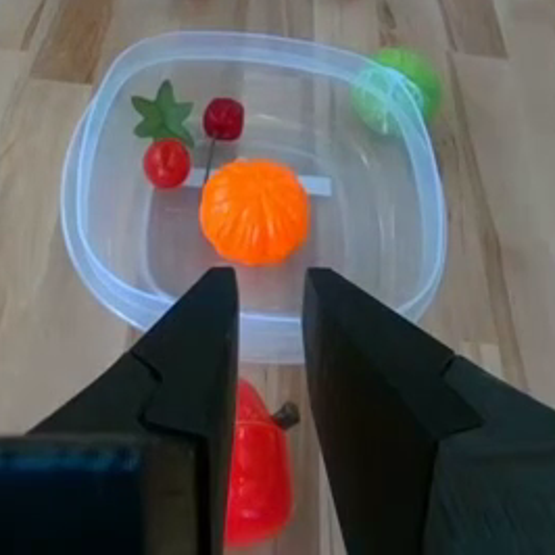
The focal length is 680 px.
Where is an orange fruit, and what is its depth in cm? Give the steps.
Location: (257, 211)
Edge pixels: (203, 207), (307, 218)
Size in the image = √((307 - 203)² + (218 - 207)²) = 105 px
Actual size ≈ 4.9 cm
Depth = focal length × actual size / size in the image = 680 × 4.9 / 105 = 31.7 cm
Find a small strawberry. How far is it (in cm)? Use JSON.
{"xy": [165, 161], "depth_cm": 34.3}
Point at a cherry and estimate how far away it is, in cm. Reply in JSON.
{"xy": [224, 119], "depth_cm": 36.3}
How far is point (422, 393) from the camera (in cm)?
6.6
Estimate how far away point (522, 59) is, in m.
0.45
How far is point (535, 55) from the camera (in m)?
0.45
